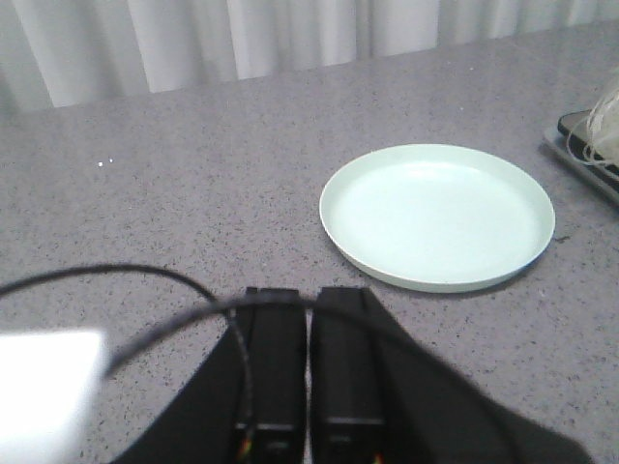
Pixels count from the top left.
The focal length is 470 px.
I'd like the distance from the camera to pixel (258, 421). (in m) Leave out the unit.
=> 0.071
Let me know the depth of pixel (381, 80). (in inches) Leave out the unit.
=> 25.5
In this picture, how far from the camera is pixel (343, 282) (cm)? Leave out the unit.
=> 35.4
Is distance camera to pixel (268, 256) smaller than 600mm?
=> yes
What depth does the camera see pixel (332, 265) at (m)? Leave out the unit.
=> 0.370
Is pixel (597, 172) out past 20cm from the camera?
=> yes
